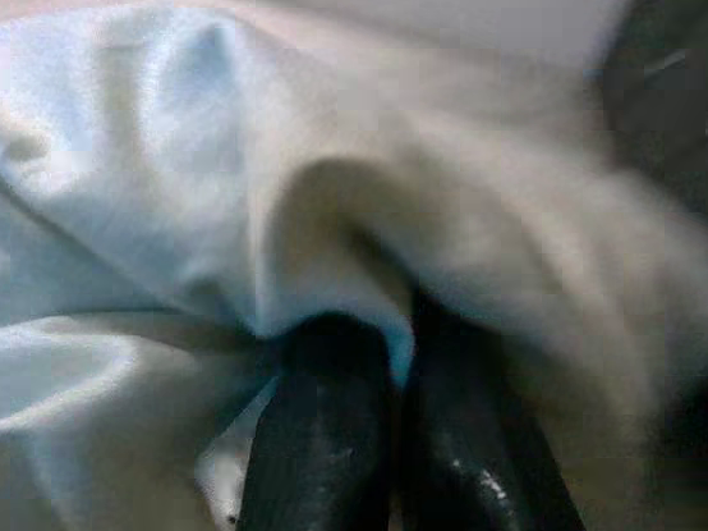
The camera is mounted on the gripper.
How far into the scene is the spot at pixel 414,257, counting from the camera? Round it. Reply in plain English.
The z-distance from the camera to the spot at pixel 414,257 is 7 centimetres.

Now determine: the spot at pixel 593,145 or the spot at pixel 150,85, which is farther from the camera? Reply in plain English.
Looking at the spot at pixel 593,145 and the spot at pixel 150,85, the one further back is the spot at pixel 593,145.

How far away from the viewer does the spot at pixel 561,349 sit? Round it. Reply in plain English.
The spot at pixel 561,349 sits 7 centimetres from the camera.

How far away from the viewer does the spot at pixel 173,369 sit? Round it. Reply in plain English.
Measured from the camera, the spot at pixel 173,369 is 8 centimetres away.

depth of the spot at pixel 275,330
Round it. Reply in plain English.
In camera coordinates, the spot at pixel 275,330 has a depth of 7 centimetres.

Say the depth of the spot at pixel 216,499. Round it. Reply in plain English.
The camera depth at the spot at pixel 216,499 is 7 centimetres.

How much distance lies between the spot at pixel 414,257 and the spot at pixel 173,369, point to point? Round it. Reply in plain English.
The estimated distance from the spot at pixel 173,369 to the spot at pixel 414,257 is 4 centimetres.

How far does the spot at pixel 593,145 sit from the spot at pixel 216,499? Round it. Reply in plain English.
The distance from the spot at pixel 216,499 to the spot at pixel 593,145 is 91 centimetres.

